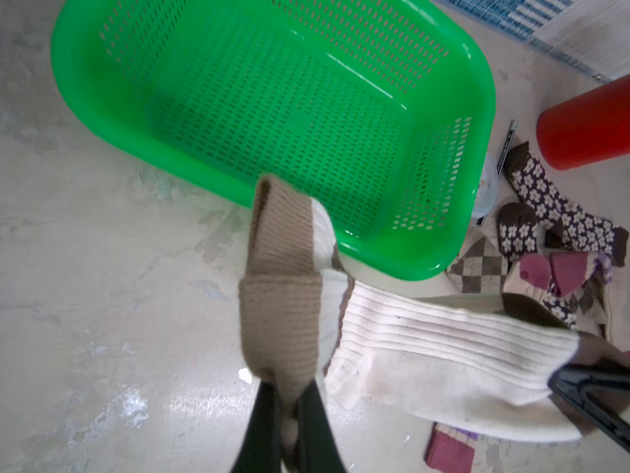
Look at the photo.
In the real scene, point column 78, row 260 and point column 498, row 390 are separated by 35.8 cm, point to point.
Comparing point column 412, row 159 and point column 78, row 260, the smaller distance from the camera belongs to point column 78, row 260.
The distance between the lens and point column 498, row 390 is 18.5 cm.
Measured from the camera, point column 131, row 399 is 25.3 cm away.
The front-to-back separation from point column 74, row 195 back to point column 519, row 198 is 20.6 cm.
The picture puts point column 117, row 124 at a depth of 17.6 cm.
